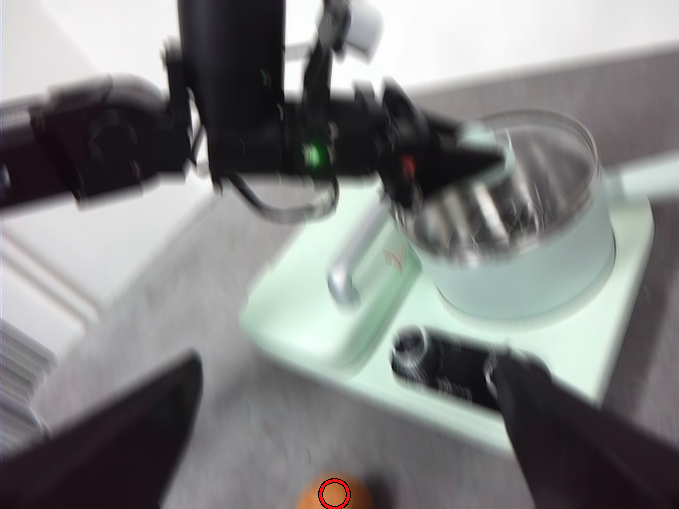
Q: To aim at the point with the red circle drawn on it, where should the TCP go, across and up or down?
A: Left 0.011m and down 0.235m
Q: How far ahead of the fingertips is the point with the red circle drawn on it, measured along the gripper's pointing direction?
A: 0.173m
